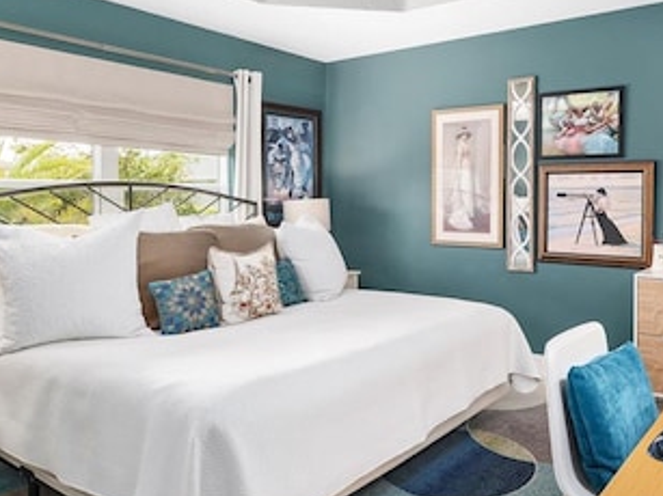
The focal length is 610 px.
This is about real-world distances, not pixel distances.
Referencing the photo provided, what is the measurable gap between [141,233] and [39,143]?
1046 mm

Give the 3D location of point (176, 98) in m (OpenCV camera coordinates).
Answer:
(-1.02, -1.02, 4.21)

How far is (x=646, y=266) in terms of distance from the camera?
3.72m

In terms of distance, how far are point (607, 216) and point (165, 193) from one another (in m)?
2.99

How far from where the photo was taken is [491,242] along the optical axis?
447 cm

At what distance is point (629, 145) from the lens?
3.76m

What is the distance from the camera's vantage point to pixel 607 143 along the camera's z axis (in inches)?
150

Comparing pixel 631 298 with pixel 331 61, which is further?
pixel 331 61

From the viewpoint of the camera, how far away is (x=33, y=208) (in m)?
3.77

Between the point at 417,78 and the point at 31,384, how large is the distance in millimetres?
3454

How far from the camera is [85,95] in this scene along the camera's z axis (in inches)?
148

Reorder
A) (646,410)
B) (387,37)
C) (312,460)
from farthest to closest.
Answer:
1. (387,37)
2. (312,460)
3. (646,410)

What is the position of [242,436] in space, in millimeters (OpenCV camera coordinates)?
(-247, 551, 1933)

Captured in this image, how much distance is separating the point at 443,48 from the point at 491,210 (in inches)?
52.8

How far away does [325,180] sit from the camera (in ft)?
18.0

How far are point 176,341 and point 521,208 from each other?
2.64 m

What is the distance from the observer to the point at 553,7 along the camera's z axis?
3702mm

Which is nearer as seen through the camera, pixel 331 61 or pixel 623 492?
pixel 623 492

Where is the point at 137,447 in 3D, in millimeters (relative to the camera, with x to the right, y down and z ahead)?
(-589, 613, 2088)

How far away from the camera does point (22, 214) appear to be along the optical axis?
12.3 feet

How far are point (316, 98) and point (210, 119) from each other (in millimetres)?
1245

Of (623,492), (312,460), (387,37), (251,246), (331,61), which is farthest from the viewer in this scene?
(331,61)

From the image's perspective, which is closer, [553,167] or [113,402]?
[113,402]
